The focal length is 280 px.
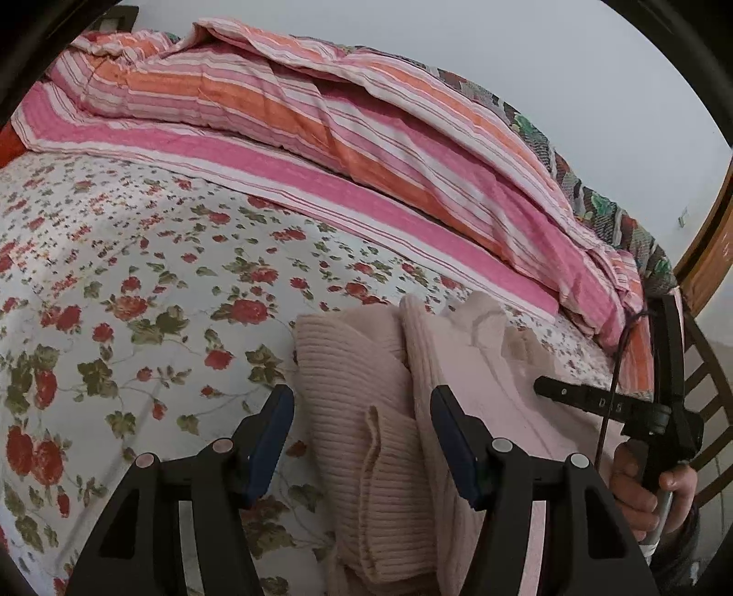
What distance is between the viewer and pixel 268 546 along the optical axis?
3.12 inches

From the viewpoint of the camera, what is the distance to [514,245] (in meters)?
0.381

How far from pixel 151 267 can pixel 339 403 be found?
0.147m

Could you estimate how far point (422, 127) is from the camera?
0.293 meters

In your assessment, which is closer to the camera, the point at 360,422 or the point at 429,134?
the point at 360,422

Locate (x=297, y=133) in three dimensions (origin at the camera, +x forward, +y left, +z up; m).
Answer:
(0.289, 0.080, 0.231)

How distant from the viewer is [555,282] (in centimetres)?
41.3

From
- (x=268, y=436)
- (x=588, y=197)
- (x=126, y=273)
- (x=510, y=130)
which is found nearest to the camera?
(x=268, y=436)

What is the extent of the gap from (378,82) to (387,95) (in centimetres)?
2.2

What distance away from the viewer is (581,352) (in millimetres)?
411

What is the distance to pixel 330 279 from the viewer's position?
8.67 inches

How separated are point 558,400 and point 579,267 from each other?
13.02 inches

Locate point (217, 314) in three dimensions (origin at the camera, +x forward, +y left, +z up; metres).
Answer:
(0.146, 0.082, 0.002)

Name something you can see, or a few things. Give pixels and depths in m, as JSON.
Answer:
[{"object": "pink sweater", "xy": [366, 412], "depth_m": 0.111}, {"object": "striped quilt", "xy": [320, 119], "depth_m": 0.277}, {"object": "floral sheet", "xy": [137, 274], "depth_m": 0.133}]

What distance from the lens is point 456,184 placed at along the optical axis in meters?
0.330

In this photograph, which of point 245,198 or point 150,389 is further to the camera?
point 245,198

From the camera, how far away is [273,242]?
0.218 metres

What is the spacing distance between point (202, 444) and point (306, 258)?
0.165m
